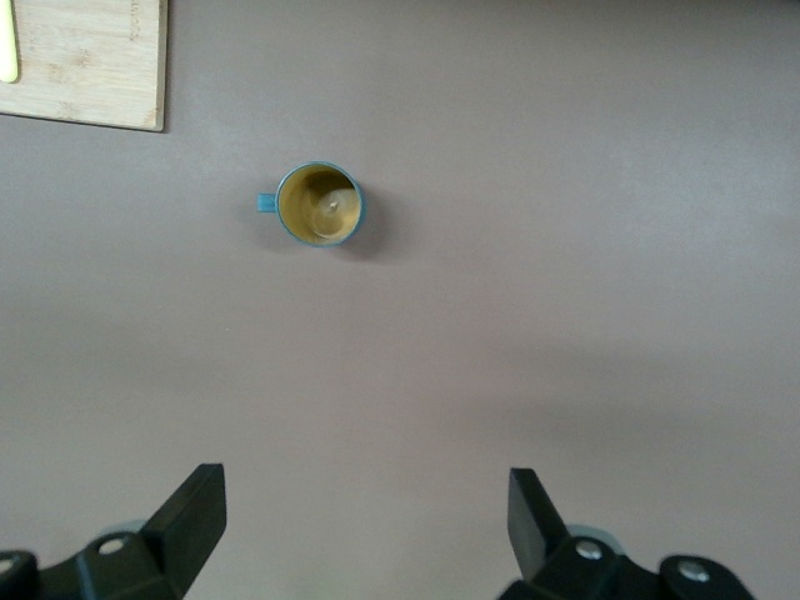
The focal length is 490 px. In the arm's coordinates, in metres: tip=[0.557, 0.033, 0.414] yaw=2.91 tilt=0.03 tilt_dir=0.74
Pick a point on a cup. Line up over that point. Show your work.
Cup: pixel (318, 205)
Where the gripper would land: (396, 303)
Offset right in the image ≈ -0.089 m
Offset up in the image ≈ 0.115 m
Image right, in the arm's axes = (cos(yaw), sin(yaw)) = (cos(2.91), sin(2.91)) = (-0.973, 0.230)
Image up, in the arm's axes = (-sin(yaw), cos(yaw)) = (-0.230, -0.973)
Move = offset right · image right + offset up · image up = -0.089 · (-0.973, 0.230) + 0.115 · (-0.230, -0.973) = (0.060, -0.132) m
Goal = tip + move = (0.557, 0.033) + (0.060, -0.132) = (0.617, -0.099) m
Length of the move = √(0.060² + (-0.132)²) = 0.145 m
Already lined up (within 0.02 m)? 0.145 ≥ 0.02, so no
